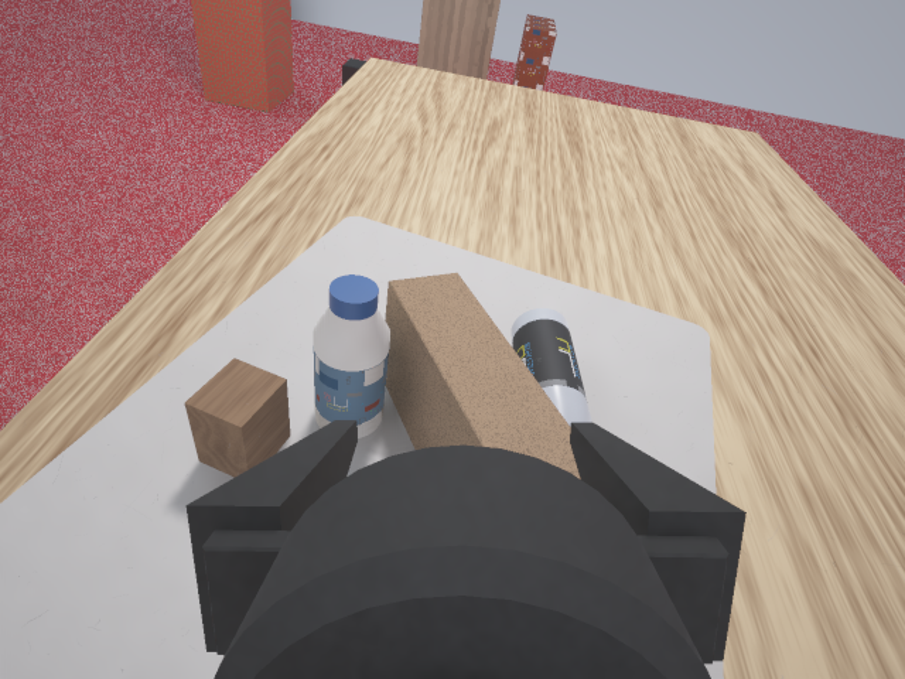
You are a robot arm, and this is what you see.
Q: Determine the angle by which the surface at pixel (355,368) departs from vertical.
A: 0 deg
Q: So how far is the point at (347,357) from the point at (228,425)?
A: 0.078 metres
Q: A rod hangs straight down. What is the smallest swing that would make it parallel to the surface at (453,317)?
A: 90 deg
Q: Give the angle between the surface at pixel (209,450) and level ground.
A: 90 deg
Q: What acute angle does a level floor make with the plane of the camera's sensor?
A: 50 deg
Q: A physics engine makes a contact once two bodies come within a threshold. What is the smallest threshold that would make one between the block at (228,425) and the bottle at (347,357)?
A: 0.021 metres
